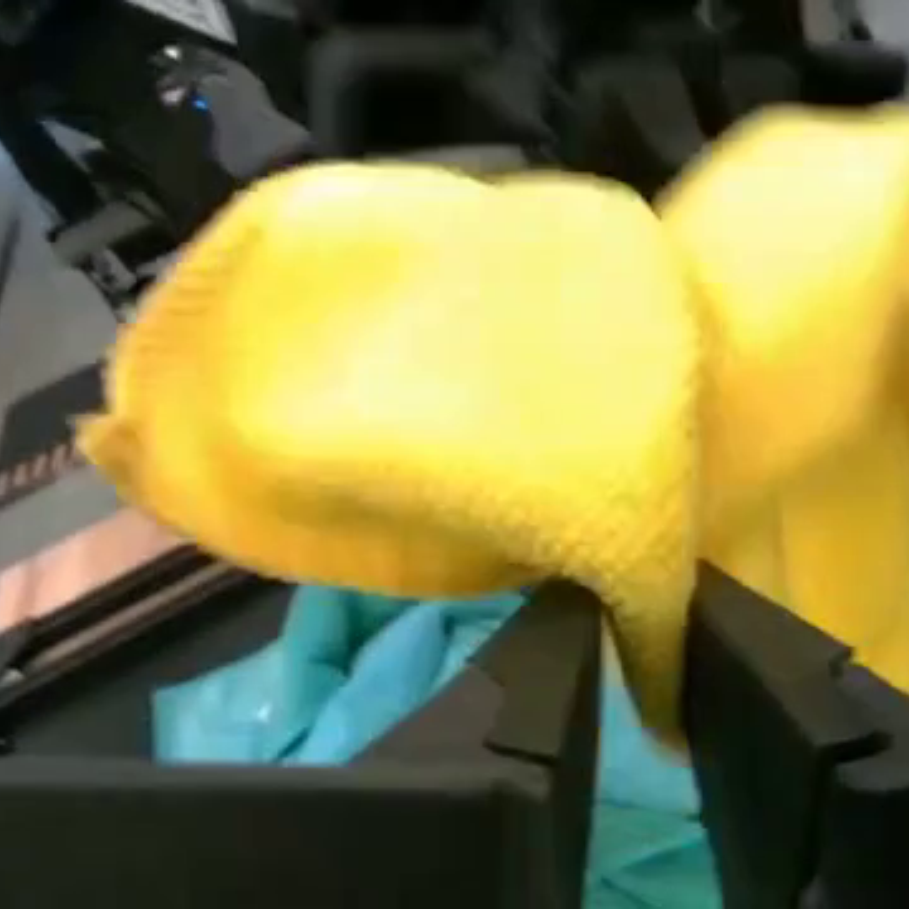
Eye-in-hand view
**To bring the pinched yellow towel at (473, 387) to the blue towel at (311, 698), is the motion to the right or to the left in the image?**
left

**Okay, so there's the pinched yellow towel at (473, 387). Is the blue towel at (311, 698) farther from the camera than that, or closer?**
farther

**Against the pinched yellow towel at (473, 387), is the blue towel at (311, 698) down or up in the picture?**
down

